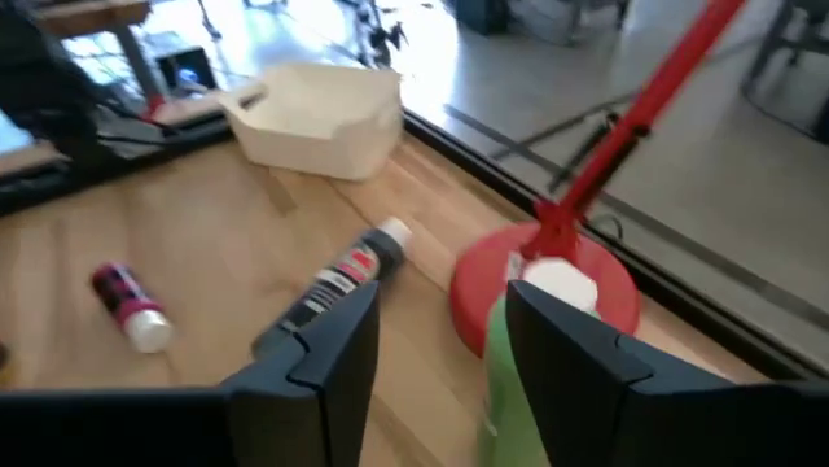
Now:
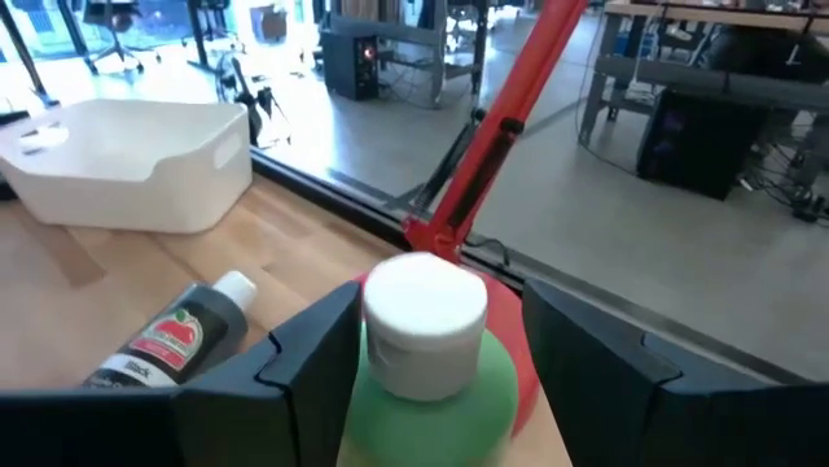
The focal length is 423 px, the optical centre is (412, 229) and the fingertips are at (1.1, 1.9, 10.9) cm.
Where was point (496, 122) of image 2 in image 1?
[629, 128]
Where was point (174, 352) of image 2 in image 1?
[362, 275]
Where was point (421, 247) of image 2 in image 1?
[547, 222]
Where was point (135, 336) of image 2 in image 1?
[335, 259]
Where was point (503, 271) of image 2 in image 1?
[616, 244]
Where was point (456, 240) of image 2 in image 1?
[579, 221]
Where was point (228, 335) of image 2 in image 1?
[394, 267]
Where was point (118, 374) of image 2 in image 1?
[331, 284]
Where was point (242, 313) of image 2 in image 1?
[402, 251]
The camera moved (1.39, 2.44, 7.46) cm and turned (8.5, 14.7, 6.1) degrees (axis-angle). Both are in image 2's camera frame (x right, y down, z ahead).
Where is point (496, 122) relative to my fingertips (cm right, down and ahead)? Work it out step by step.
Match in image 1: (629, 128)
Lens distortion: small
With the camera's turn undone = (629, 128) rotated by (-8.5, -14.7, -6.1) degrees = (495, 184)
Shift in y = 184 - 122 = 62 px
Pixels from centre = 184 - 229 = -45 px
Depth = (focal length * move down - pixels from centre * move ahead) / shift = (423 * 2.44 - (-45) * 7.46) / 62 = (1032.12 - (-335.7)) / 62 = 1367.82 / 62 = 22.1 cm
Right of the camera = (x - centre x) * depth / focal length = (496 - 412) * 22.1 / 423 = 4.4 cm
Down from the camera = (y - centre y) * depth / focal length = (122 - 229) * 22.1 / 423 = -5.6 cm
From the fingertips = (right, down, depth) - fingertips = (4.4, -5.6, 22.1) - (1.1, 1.9, 10.9) = (3.3, -7.5, 11.2) cm
Between the fingers? no
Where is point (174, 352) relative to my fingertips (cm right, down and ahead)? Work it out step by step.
Match in image 1: (362, 275)
Lens distortion: small
With the camera's turn undone = (362, 275) rotated by (-8.5, -14.7, -6.1) degrees = (252, 357)
Shift in x = 252 - 174 = 78 px
Pixels from centre = 252 - 412 = -160 px
Depth = (focal length * move right - pixels from centre * move ahead) / shift = (423 * 1.39 - (-160) * 7.46) / 78 = (587.97 - (-1193.6)) / 78 = 1781.57 / 78 = 22.8 cm
Right of the camera: about -13.0 cm
Down from the camera: about 6.7 cm
From the fingertips = (right, down, depth) - fingertips = (-13.0, 6.7, 22.8) - (1.1, 1.9, 10.9) = (-14.1, 4.8, 11.9) cm
Between the fingers? no
